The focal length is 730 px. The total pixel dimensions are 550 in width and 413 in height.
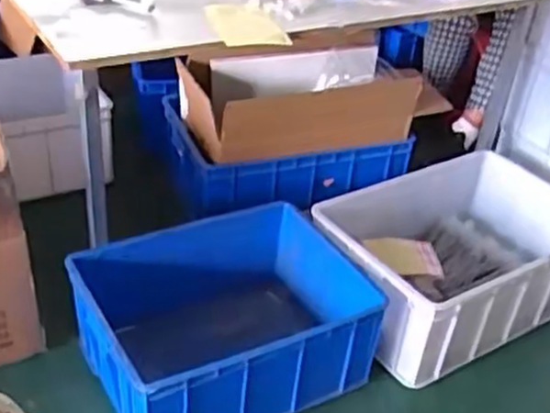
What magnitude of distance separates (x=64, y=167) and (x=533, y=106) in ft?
4.054

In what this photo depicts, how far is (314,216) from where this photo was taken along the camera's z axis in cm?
165.8

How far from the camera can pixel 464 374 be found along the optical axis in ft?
5.197

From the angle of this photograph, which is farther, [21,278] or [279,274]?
[279,274]

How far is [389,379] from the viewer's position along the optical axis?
1546 mm

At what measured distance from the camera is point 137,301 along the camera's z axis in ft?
5.632

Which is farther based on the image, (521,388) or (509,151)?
(509,151)

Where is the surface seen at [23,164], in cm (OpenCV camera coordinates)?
(-67.0, -10.9, 195.2)

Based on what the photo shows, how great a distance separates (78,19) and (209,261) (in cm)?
58.0

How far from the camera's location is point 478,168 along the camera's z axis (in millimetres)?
1894

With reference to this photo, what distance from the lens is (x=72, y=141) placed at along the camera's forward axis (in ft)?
6.178

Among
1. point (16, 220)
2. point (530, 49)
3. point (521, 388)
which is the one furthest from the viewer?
point (530, 49)

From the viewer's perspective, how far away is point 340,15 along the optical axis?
1448 mm

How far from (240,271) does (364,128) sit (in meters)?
0.491

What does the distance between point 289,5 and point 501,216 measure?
846 mm

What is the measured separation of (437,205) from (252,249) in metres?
0.533

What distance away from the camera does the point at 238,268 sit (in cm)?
168.1

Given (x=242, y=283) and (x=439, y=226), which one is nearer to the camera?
(x=242, y=283)

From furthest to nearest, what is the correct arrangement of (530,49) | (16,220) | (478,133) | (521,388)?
1. (478,133)
2. (530,49)
3. (521,388)
4. (16,220)

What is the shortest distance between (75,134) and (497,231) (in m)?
1.117

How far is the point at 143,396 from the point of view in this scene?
3.937 feet

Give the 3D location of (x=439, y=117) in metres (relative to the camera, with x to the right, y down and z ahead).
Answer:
(0.459, -0.244, 2.081)

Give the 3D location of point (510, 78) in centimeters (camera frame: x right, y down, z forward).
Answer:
(61.2, -33.0, 194.9)
